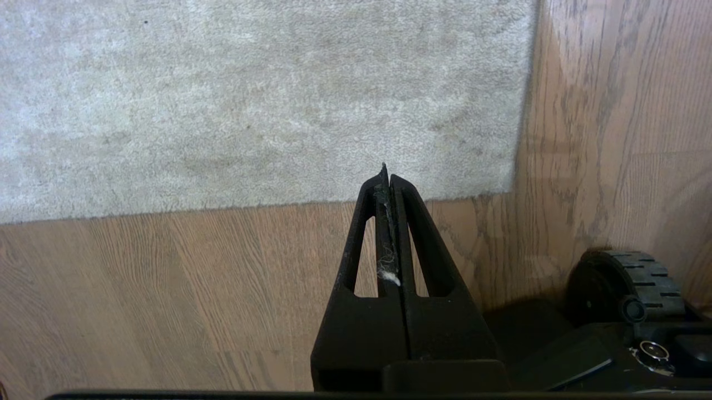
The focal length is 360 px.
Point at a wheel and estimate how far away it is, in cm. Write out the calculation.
Position in the image: (614, 275)
Edges: (566, 289), (672, 282)
Size in pixels = √((672 - 566)² + (289 - 282)²) = 106 px
True size ≈ 13.9 cm
Depth = focal length · true size / size in pixels = 360 · 13.9 / 106 = 47.2 cm
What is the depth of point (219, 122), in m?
0.447
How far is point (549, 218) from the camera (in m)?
0.507
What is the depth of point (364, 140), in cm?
45.2
